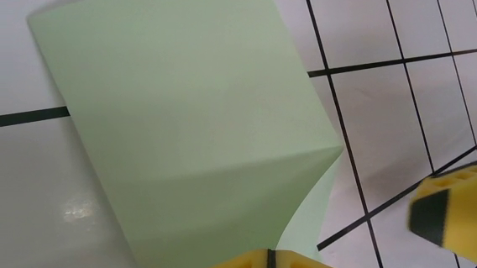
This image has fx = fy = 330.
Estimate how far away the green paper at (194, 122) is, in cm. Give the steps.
Real size ≈ 9.6 cm
Edge pixels: (95, 168), (305, 72)
Size in the image = √((305 - 95)² + (168 - 72)²) = 231 px
Depth = focal length · real size / size in the image = 330 · 9.6 / 231 = 13.7 cm
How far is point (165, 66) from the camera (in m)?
0.138
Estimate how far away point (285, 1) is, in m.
0.205
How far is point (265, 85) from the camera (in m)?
0.146
